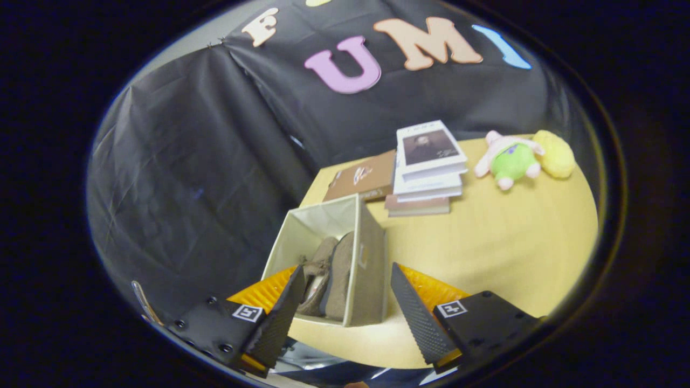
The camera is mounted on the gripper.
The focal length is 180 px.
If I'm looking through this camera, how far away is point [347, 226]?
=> 434 millimetres
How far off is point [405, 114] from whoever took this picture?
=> 714 millimetres
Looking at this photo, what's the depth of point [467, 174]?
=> 446 millimetres
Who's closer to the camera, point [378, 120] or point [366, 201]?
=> point [366, 201]
